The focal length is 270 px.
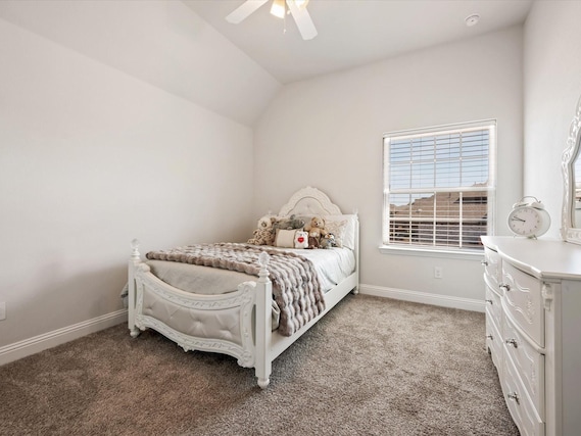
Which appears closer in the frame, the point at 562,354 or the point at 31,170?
the point at 562,354

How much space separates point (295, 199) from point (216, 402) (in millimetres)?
2619

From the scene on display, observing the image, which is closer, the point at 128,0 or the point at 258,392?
the point at 258,392

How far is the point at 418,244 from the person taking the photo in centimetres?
316

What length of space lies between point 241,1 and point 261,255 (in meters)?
2.21

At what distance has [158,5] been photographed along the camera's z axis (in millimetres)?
2361

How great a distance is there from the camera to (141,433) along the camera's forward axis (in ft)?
4.40

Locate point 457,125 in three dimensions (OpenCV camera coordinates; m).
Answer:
(1.80, -1.00, 2.86)

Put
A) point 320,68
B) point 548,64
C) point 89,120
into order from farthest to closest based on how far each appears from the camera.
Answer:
point 320,68
point 89,120
point 548,64

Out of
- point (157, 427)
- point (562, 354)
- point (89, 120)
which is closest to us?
point (562, 354)

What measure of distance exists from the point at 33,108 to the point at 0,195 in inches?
26.7

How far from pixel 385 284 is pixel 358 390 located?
6.02 ft

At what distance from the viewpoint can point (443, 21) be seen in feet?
8.37

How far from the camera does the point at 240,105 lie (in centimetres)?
381

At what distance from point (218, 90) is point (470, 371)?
3.71m

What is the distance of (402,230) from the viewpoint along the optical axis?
10.7 feet

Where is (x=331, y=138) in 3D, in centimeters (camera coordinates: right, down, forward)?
(55, -105, 360)

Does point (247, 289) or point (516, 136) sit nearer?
point (247, 289)

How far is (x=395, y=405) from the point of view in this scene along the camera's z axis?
1487mm

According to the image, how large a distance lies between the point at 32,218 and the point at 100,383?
133 cm

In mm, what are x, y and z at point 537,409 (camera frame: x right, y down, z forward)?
(895, 695, 951)

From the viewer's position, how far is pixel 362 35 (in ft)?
9.14

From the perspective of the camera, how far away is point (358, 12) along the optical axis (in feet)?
8.09
